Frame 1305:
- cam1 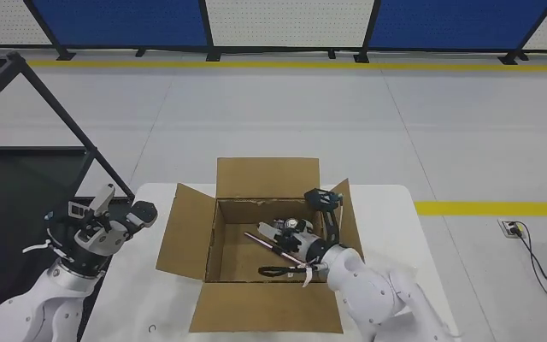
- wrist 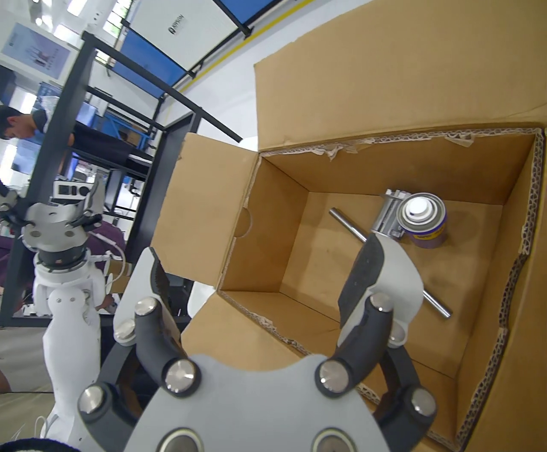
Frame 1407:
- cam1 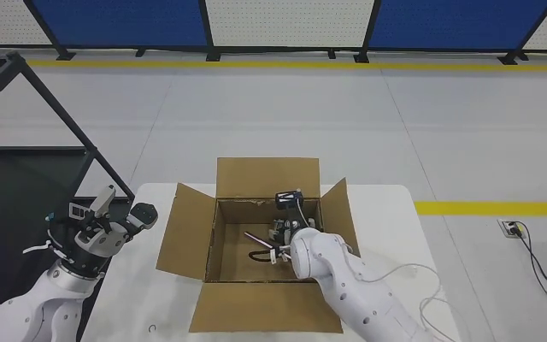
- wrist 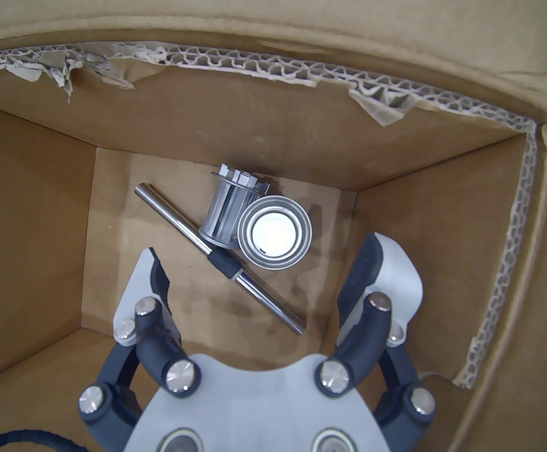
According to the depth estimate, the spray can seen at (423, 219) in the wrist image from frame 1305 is 0.204 m from the camera.
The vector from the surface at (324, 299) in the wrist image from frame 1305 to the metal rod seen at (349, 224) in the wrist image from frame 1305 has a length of 0.135 m.
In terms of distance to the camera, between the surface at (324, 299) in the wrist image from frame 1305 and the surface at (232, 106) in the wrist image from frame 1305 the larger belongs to the surface at (232, 106) in the wrist image from frame 1305.
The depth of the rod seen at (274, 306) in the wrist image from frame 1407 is 0.208 m.
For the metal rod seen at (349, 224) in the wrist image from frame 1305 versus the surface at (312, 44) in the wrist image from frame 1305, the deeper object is the metal rod seen at (349, 224) in the wrist image from frame 1305.
